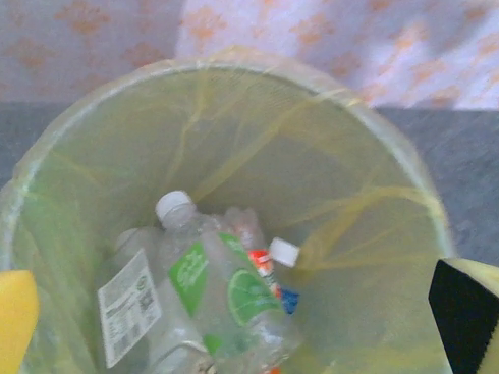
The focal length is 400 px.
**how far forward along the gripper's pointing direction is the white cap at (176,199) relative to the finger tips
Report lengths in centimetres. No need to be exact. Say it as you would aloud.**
Twenty-three centimetres.

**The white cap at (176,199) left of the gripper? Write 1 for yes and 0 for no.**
1

